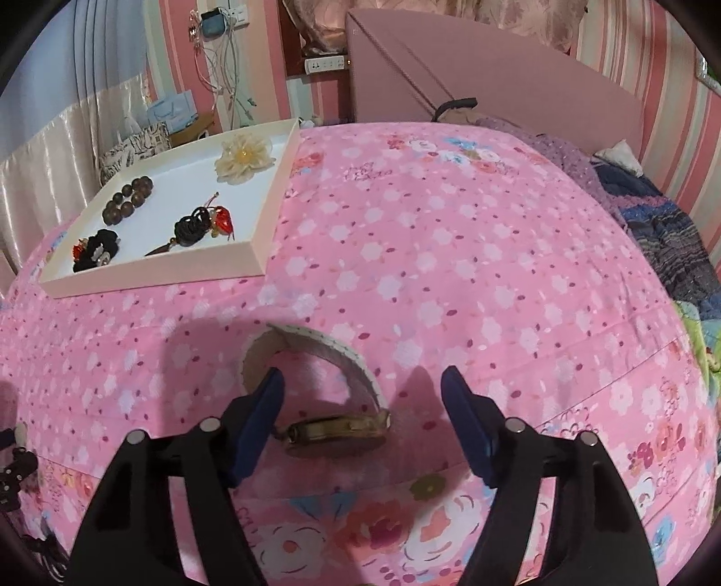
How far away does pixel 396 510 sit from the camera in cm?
9.7

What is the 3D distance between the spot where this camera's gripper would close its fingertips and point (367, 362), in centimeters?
1.4

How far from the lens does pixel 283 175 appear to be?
23.3 centimetres

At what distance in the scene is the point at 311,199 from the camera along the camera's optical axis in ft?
0.753

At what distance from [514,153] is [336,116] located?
0.883 m

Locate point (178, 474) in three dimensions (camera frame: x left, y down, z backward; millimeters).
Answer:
(55, 54, -57)

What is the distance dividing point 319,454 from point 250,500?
45mm

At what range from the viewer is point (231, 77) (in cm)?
70.9

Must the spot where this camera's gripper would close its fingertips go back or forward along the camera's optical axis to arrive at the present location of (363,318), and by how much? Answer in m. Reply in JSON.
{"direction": "forward", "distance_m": 0.030}

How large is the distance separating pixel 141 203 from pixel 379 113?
0.849 meters

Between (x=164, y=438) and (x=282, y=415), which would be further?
(x=282, y=415)

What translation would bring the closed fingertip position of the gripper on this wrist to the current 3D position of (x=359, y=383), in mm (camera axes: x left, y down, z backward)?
(2, 8, -7)

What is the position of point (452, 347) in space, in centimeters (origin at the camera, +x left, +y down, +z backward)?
(-5.0, 2.8, -14.4)

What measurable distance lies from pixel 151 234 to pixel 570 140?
1.659 m

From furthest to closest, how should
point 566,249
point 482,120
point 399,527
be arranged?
1. point 482,120
2. point 566,249
3. point 399,527

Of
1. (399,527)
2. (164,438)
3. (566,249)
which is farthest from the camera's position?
(566,249)

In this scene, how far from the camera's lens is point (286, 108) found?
34.45 inches

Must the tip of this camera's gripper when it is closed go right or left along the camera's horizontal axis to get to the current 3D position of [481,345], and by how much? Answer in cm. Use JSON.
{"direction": "right", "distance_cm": 6.6}

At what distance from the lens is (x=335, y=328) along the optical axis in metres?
0.156

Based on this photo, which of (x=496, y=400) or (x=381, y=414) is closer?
(x=381, y=414)

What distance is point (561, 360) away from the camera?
0.133 meters

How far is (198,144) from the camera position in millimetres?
297

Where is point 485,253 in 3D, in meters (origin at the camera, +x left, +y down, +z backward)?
(-0.089, -0.030, -0.183)

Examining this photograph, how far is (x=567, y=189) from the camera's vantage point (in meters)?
0.253

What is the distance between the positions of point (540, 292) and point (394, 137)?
24.6cm

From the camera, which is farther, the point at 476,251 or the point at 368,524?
the point at 476,251

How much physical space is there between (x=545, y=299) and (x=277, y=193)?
0.222 meters
